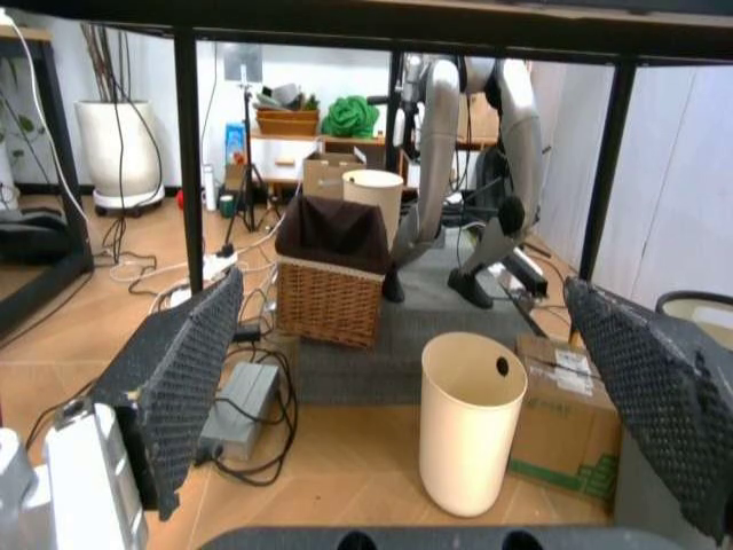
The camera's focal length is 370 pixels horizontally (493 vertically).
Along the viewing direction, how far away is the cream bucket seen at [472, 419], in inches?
28.5in
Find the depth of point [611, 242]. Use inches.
67.2in
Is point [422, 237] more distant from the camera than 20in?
yes
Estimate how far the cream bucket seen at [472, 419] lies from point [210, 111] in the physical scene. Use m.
2.451m
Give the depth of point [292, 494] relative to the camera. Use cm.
86.5cm
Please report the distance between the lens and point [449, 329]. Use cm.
123.1cm
